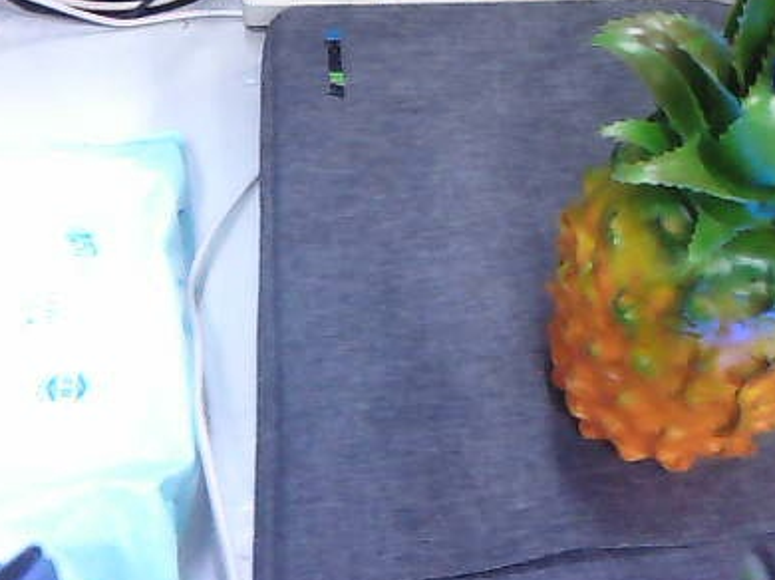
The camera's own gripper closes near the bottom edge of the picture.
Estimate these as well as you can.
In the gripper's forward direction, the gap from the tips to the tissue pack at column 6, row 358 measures 17.2 cm.
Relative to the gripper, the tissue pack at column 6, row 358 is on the left.
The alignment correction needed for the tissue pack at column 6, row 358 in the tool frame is 15.1 cm left and 11.4 cm down.
